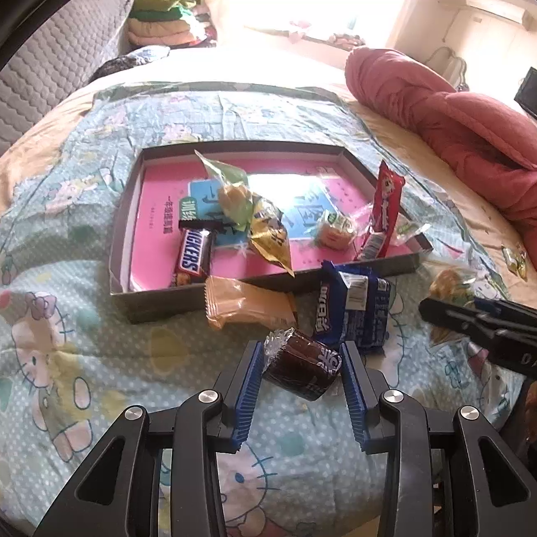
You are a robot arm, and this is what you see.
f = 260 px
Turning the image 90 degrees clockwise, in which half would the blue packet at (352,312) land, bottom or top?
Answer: bottom
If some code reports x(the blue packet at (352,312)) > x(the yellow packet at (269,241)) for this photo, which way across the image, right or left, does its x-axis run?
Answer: right
